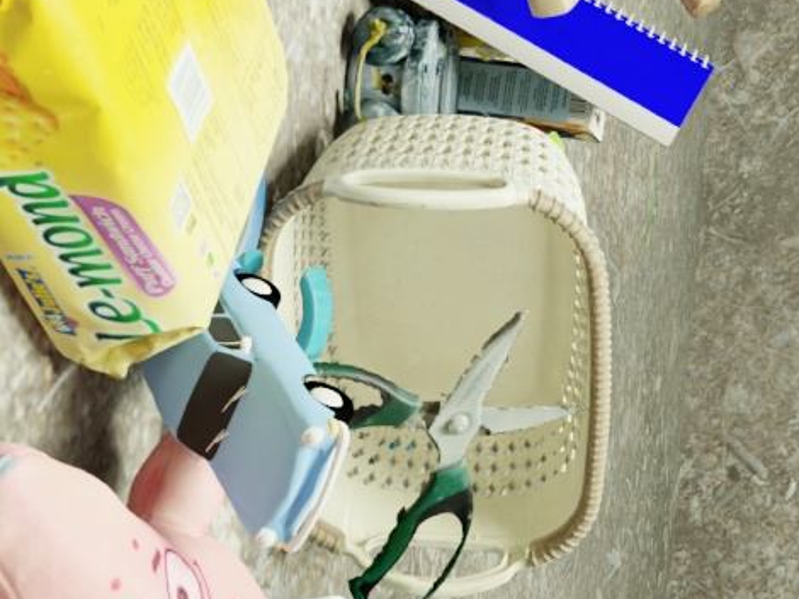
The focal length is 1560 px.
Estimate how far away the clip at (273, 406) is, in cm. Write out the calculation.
Edges: (273, 303), (263, 542)
Actual size ≈ 10.8 cm
Size in pixels = √((273 − 263)² + (542 − 303)²) = 239 px
Depth = focal length × actual size / size in pixels = 1560 × 10.8 / 239 = 70.5 cm
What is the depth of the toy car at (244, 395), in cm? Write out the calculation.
Edges: (154, 356), (304, 543)
Actual size ≈ 9.6 cm
Size in pixels = √((304 − 154)² + (543 − 356)²) = 240 px
Depth = focal length × actual size / size in pixels = 1560 × 9.6 / 240 = 62.4 cm
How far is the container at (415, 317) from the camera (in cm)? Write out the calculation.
Edges: (443, 116), (443, 596)
Actual size ≈ 25.9 cm
Size in pixels = 596 − 116 = 480 px
Depth = focal length × actual size / size in pixels = 1560 × 25.9 / 480 = 84.2 cm
